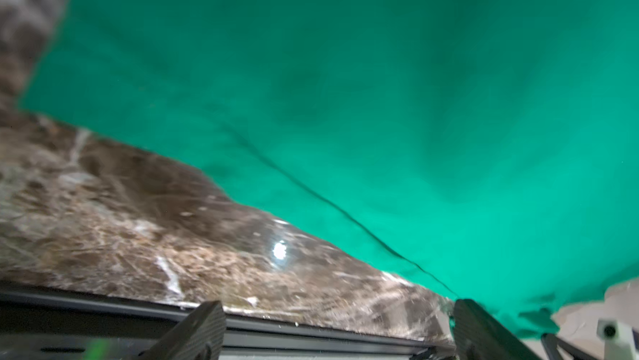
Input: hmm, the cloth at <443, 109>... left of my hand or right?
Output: right
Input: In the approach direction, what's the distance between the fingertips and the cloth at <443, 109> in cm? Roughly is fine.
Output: 2 cm
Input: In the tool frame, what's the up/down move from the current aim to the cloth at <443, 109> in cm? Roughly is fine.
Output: up 7 cm
